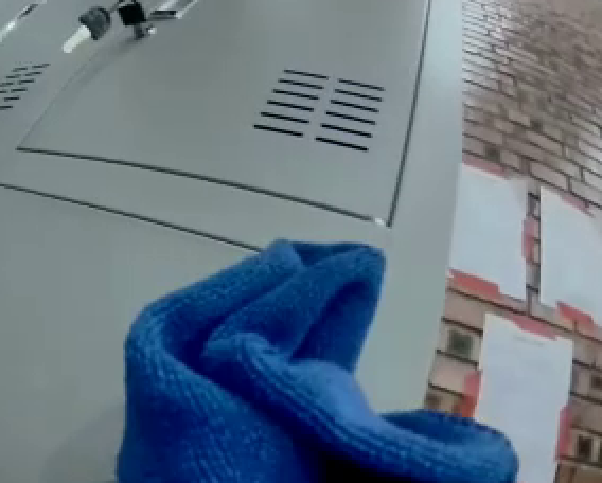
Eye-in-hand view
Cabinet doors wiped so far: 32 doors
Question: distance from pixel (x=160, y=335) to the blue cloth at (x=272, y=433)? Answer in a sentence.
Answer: The vector from pixel (x=160, y=335) to the blue cloth at (x=272, y=433) has a length of 3.3 centimetres.

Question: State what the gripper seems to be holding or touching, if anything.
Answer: Apparently a blue cloth.

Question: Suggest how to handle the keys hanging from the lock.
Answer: Avoid snagging or bending them.

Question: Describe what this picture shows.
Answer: A bunched-up blue cloth is in front of a grey metal cabinet with vent slots and keys in its lock, beside a brick-patterned surface with white papers taped to it.

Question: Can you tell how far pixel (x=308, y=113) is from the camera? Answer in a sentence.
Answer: Looking through the camera, pixel (x=308, y=113) is about 18.4 centimetres away.

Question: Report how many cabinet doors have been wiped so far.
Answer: So far, 32 doors have been wiped.

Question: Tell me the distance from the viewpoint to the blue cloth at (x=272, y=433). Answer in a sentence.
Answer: The blue cloth at (x=272, y=433) appears at a camera distance of 5.7 centimetres.

